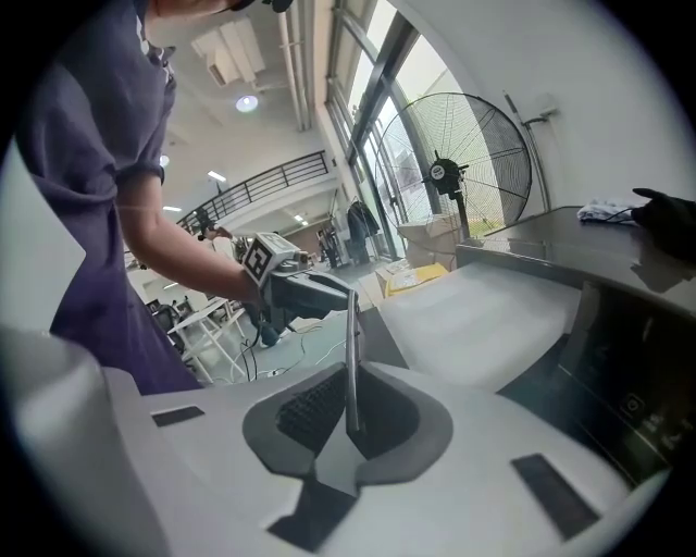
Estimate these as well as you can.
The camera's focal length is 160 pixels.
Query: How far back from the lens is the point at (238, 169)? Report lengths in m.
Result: 3.939 m
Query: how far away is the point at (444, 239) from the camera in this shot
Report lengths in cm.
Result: 115.7 cm
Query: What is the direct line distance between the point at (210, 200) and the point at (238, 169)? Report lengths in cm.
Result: 138.4 cm
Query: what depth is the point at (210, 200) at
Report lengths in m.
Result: 4.052 m
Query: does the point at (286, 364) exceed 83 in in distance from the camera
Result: No
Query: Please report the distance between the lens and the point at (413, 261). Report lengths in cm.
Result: 155.7 cm
